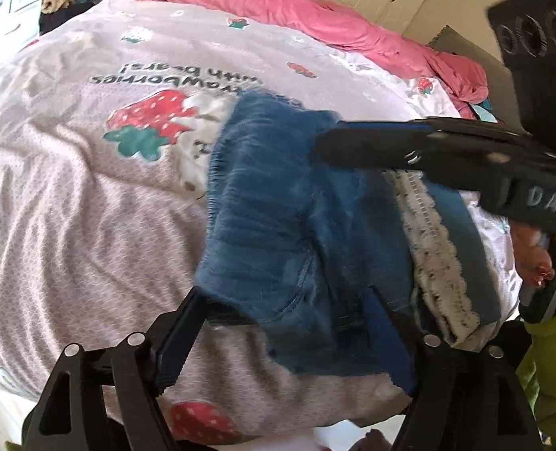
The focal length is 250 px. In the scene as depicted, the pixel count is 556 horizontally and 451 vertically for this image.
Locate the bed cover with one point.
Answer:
(64, 214)

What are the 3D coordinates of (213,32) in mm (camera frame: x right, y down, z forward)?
(-126, -373, 356)

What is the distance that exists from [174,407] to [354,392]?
0.117m

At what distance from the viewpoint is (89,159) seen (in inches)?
5.13

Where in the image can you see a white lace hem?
[440, 262]

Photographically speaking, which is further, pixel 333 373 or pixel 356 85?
pixel 356 85

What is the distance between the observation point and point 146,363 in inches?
2.48

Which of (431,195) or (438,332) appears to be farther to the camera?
(431,195)

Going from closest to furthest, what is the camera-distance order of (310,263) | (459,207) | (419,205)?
(310,263)
(419,205)
(459,207)

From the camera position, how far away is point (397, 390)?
15.0 cm

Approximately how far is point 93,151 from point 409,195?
267 mm

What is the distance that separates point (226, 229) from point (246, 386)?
0.288ft

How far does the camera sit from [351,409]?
0.435 feet

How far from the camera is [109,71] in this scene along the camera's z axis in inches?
7.92

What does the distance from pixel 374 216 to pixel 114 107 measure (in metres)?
0.254

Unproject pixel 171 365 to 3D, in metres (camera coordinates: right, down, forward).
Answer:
(-0.038, 0.049, 0.070)

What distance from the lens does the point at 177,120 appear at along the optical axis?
0.642 ft

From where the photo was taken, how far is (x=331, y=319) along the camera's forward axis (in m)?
0.112

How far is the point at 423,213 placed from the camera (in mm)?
201

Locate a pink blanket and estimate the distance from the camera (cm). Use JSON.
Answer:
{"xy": [324, 22], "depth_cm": 59.9}
